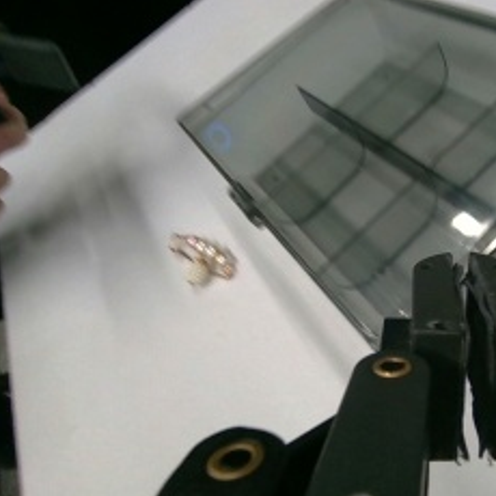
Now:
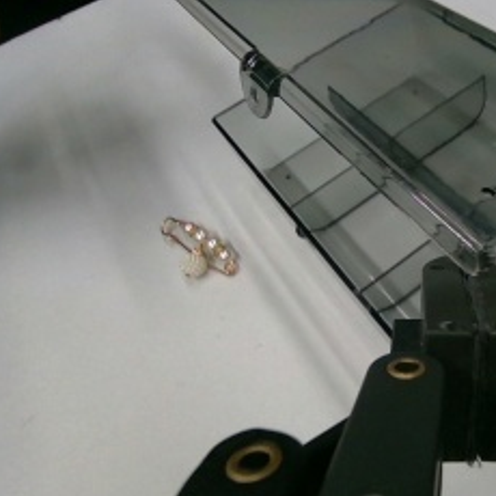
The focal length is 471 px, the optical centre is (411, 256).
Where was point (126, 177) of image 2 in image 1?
[140, 207]
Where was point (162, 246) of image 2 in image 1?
[173, 260]
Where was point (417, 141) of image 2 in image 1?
[386, 121]
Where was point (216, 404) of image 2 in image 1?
[221, 395]
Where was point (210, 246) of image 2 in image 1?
[209, 254]
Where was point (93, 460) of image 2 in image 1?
[123, 459]
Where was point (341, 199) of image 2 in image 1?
[322, 189]
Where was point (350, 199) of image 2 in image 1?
[329, 188]
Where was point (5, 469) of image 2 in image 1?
[56, 474]
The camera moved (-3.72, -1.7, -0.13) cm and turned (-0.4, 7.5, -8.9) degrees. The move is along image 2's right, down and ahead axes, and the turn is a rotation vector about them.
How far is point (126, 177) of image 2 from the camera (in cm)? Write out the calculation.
Match in image 1: (140, 207)
Lens distortion: small
Corrected for the turn = (140, 207) rotated by (0.4, -7.5, 8.9) degrees = (63, 149)
Disparity in x = 63 - 126 = -63 px
Pixels from centre = 63 - 411 = -348 px
Depth = (focal length × move right - pixels from centre × move ahead) / disparity = (471 × (-3.72) - (-348) × (-0.13)) / (-63) = (-1752.12 - 45.24) / (-63) = -1797.36 / (-63) = 28.5 cm
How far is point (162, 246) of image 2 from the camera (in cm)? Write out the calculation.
Match in image 1: (173, 260)
Lens distortion: small
Corrected for the turn = (173, 260) rotated by (0.4, -7.5, 8.9) degrees = (93, 212)
Disparity in x = 93 - 162 = -69 px
Pixels from centre = 93 - 411 = -318 px
Depth = (focal length × move right - pixels from centre × move ahead) / disparity = (471 × (-3.72) - (-318) × (-0.13)) / (-69) = (-1752.12 - 41.34) / (-69) = -1793.46 / (-69) = 26.0 cm
